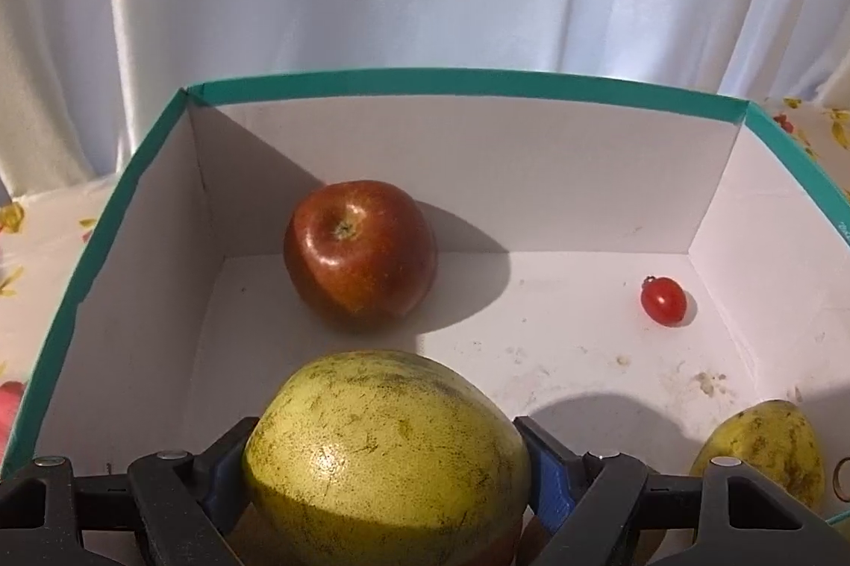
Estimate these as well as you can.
**Question:** If I put my fingers on the left side of the red apple, from the camera's view, are they between the red apple and the cherry tomato at column 663, row 300?
**Answer:** no

**Question:** If the camera were focused on the red apple, would switching to the large yellow-green fruit at column 383, row 456 mean focusing farther away?
**Answer:** no

**Question:** If the length of the cherry tomato at column 663, row 300 is found by multiplying the length of the red apple by some factor, would a factor bigger than 1 be wrong?
**Answer:** yes

**Question:** In a depth map from this camera where larger values mean farther, would the red apple have a larger value than the large yellow-green fruit at column 383, row 456?
**Answer:** yes

**Question:** If this photo is mirrored horizontally, which side of the large yellow-green fruit at column 383, row 456 will the cherry tomato at column 663, row 300 be on, left or right?
**Answer:** left

